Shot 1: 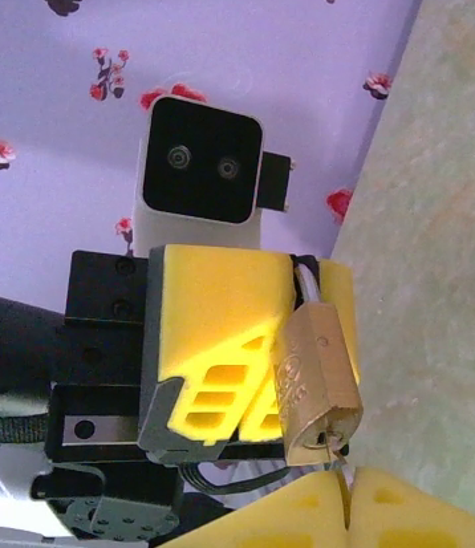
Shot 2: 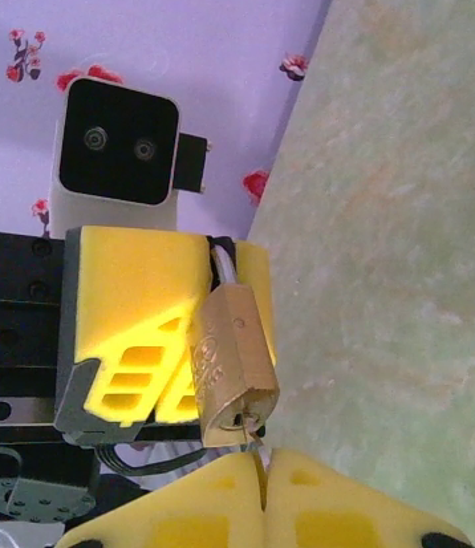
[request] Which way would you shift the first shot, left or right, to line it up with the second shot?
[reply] Left.
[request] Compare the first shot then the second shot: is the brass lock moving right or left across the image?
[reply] Left.
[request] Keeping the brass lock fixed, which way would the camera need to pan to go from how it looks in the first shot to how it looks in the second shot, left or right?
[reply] Right.
